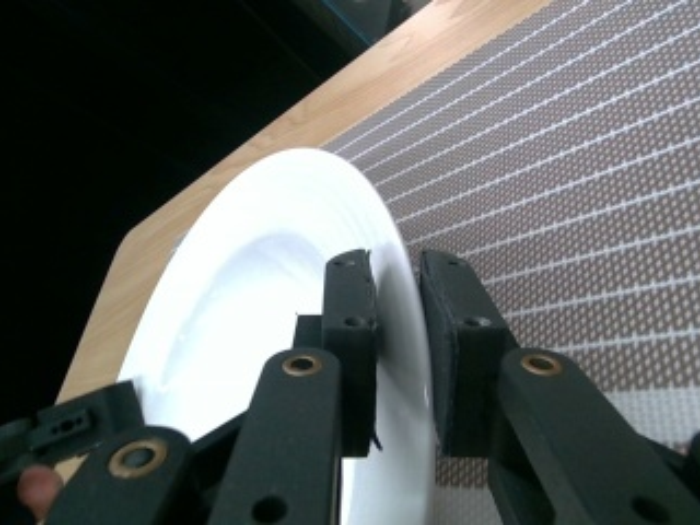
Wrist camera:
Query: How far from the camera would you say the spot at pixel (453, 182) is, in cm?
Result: Roughly 18.3 centimetres.
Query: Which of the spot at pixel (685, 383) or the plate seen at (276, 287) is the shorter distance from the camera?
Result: The spot at pixel (685, 383).
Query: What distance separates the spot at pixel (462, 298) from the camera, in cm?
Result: Roughly 8.2 centimetres.
